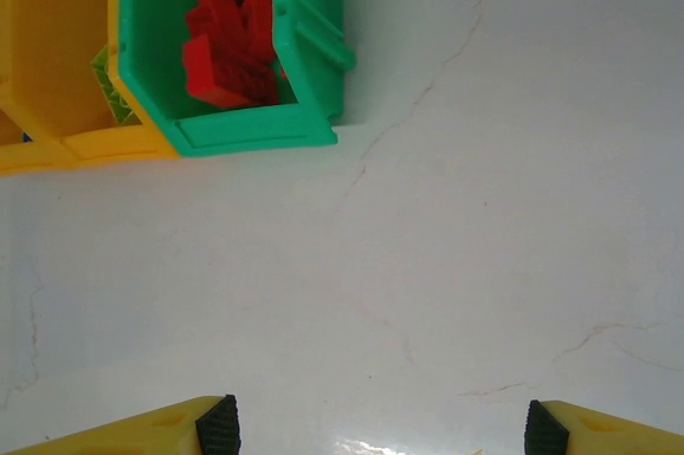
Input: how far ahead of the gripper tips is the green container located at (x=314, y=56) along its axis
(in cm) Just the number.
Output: 20.5
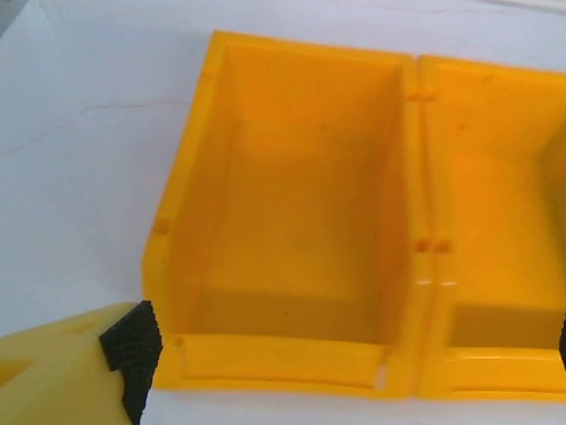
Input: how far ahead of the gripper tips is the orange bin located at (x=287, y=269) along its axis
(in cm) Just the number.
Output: 14.3
